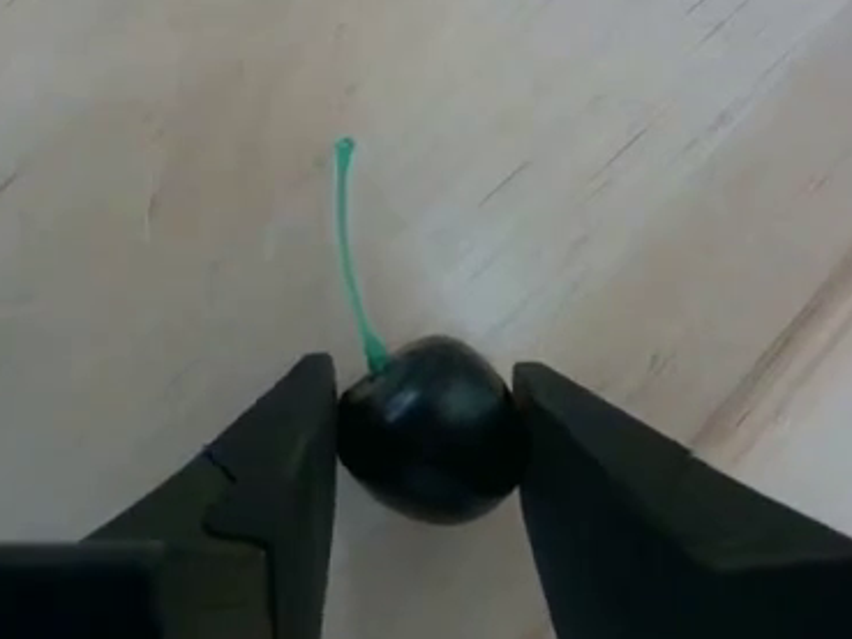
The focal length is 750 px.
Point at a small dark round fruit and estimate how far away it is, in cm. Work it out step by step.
Pixel: (432, 437)
Edges: (384, 369), (488, 511)
Size in the image = sqrt((488 - 384)**2 + (511 - 369)**2) = 176 px
True size ~ 2.3 cm
Depth = focal length * true size / size in the image = 750 * 2.3 / 176 = 9.8 cm
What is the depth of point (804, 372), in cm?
12.7
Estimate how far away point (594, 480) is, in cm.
7.4
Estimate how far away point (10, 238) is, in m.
0.109
